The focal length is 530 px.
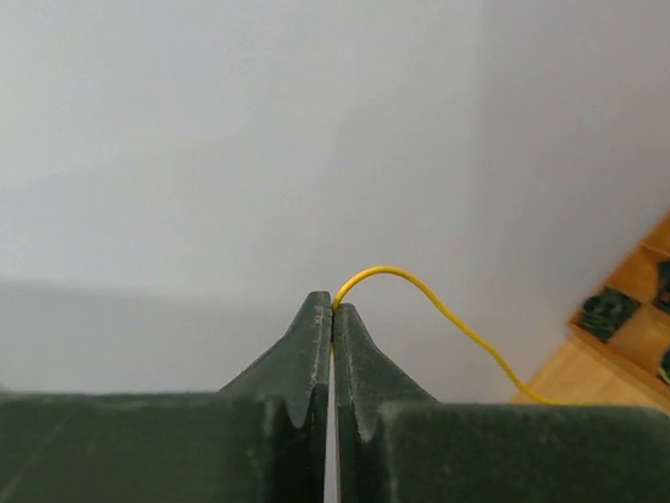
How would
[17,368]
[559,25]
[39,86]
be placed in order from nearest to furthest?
1. [39,86]
2. [17,368]
3. [559,25]

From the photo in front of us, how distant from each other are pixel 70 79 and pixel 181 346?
0.352m

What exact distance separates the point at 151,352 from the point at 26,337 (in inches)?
5.90

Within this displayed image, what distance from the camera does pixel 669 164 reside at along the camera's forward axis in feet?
2.709

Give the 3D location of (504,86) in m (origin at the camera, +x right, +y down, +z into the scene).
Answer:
(0.232, -0.227, 0.715)

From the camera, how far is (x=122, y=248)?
0.647 m

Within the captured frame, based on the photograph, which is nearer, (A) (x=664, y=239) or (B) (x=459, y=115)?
(B) (x=459, y=115)

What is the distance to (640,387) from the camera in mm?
733

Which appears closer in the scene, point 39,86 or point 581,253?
point 39,86

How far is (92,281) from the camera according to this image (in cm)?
64.8

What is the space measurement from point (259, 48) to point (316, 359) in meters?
0.591

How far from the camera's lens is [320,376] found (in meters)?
0.091

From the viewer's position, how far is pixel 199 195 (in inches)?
25.71

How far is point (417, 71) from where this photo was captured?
678mm

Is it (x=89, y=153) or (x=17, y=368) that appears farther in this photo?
(x=17, y=368)

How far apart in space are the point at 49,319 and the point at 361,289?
1.329 feet

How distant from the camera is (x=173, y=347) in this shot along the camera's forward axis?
0.702 metres

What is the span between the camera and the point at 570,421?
34mm

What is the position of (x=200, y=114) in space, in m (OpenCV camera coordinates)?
(-0.161, -0.164, 0.626)

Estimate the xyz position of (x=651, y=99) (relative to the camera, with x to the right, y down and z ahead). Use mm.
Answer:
(476, -229, 781)

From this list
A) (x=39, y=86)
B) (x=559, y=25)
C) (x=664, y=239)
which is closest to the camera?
(x=39, y=86)

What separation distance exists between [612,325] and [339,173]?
459 mm

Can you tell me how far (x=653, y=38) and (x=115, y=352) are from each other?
2.857ft
